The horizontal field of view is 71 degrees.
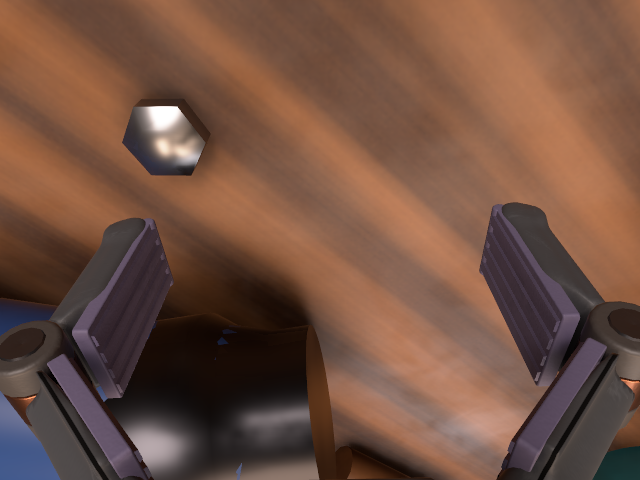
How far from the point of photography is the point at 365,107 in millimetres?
158

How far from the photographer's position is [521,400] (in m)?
0.253

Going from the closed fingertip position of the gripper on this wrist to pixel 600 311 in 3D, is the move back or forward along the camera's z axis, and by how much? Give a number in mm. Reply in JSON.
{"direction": "back", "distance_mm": 45}

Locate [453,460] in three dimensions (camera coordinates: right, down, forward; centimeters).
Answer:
(8.7, 14.4, 29.4)

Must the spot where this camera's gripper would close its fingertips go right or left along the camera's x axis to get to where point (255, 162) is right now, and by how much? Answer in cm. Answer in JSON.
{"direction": "left", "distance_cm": 2.6}

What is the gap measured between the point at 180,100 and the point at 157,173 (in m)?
0.028

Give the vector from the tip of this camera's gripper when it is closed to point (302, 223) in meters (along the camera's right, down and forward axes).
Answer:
(-0.008, -0.008, 0.051)

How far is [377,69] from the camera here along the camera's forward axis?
15.0cm

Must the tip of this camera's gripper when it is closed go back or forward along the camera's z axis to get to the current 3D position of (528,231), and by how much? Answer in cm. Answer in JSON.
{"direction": "back", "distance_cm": 2.2}

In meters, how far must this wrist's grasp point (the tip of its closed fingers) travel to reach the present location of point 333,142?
0.047

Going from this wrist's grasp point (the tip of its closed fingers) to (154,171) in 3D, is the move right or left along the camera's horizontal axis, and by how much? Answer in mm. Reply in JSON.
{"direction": "left", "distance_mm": 61}

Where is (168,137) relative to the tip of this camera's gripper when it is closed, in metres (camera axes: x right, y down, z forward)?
(-0.052, -0.036, 0.016)

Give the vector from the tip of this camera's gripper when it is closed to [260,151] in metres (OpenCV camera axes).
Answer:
(-0.023, -0.034, 0.032)

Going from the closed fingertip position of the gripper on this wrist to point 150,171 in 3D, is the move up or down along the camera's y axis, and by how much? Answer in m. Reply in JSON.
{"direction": "up", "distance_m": 0.026}

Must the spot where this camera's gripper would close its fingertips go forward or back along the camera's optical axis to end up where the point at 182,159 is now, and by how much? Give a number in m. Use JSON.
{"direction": "forward", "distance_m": 0.022}

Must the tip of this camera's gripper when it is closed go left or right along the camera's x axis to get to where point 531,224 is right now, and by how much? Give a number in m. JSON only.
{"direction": "right", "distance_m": 0.054}

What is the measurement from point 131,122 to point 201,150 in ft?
0.081

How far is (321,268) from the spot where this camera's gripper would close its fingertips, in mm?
66

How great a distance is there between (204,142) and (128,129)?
26 millimetres

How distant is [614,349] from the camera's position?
85 millimetres
